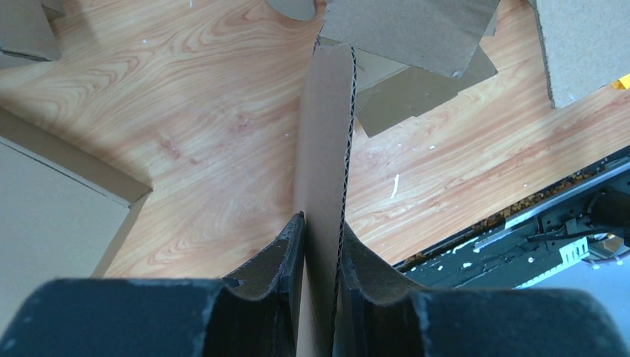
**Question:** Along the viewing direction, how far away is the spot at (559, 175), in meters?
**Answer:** 0.475 m

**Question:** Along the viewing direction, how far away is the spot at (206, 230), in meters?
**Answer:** 0.412 m

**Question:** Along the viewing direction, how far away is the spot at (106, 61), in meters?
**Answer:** 0.345 m

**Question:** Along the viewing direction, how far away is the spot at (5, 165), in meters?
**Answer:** 0.300 m

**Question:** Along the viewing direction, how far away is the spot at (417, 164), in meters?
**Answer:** 0.434 m

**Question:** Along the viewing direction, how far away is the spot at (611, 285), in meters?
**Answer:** 0.547 m

